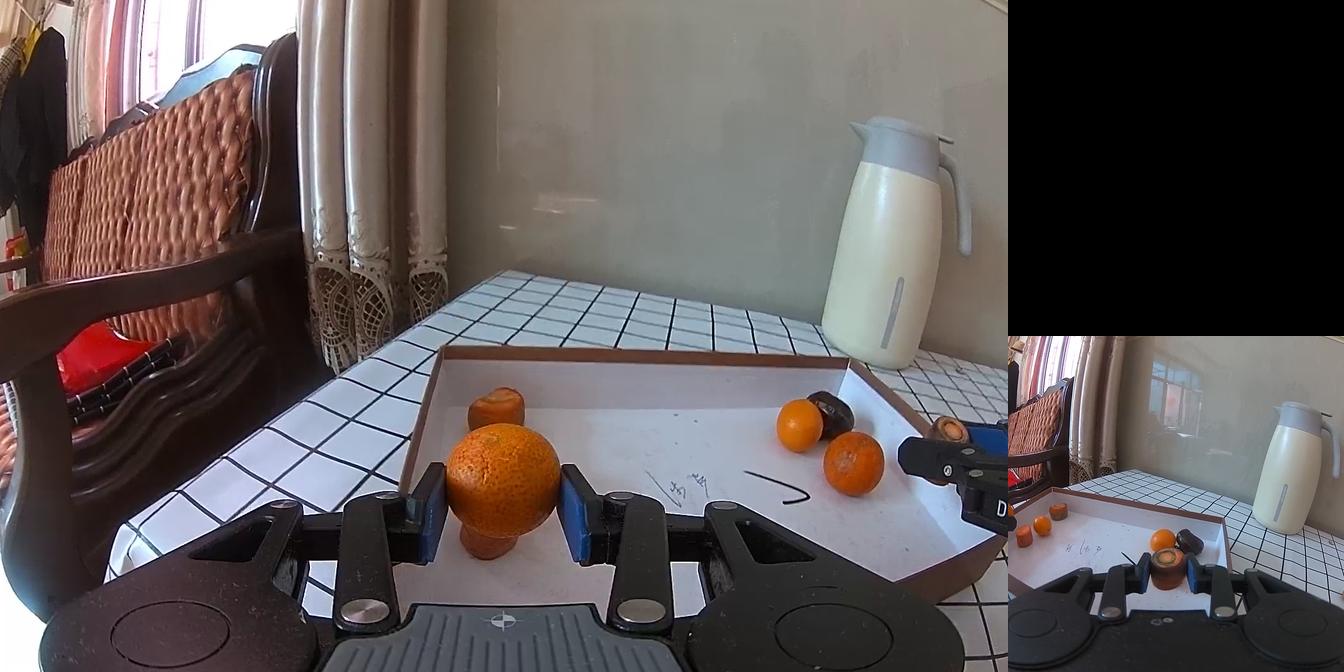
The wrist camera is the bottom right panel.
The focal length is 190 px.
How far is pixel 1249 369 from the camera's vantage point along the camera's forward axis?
1.346 ft

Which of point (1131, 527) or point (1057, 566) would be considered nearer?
point (1057, 566)

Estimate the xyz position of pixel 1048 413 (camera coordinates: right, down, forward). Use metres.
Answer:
(-0.612, -0.447, 0.711)

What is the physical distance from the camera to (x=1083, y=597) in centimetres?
6.7

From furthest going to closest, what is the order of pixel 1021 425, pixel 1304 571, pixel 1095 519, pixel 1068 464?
pixel 1021 425 > pixel 1068 464 > pixel 1095 519 > pixel 1304 571

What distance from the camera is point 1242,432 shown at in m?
0.481

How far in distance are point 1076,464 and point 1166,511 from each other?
1.742 ft

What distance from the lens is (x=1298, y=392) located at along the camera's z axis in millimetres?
363

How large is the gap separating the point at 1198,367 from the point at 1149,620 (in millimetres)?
632

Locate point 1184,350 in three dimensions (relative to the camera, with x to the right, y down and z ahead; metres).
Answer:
(0.032, -0.503, 0.481)

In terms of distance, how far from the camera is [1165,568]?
12.2 centimetres

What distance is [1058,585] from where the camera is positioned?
6.7 centimetres

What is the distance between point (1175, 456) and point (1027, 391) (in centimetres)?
181.4

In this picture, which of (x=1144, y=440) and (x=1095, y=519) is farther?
(x=1144, y=440)

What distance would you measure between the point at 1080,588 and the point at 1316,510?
1.800 ft

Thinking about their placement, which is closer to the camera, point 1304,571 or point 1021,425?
point 1304,571

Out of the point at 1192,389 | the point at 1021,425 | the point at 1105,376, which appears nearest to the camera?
the point at 1192,389

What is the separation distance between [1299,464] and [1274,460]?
0.055 m

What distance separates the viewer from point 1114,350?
19.85 inches

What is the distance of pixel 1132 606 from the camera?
0.183 metres

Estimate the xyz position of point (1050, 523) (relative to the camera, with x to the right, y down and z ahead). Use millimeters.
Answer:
(-204, 30, 265)

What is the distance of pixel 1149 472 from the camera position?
26.83 inches

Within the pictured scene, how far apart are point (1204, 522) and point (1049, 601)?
0.886 feet
